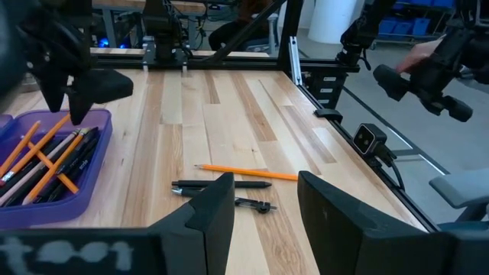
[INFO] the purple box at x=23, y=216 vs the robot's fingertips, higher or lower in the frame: Lower.
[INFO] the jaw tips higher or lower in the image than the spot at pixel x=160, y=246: Higher.
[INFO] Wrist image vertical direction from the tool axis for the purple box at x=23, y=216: Down.
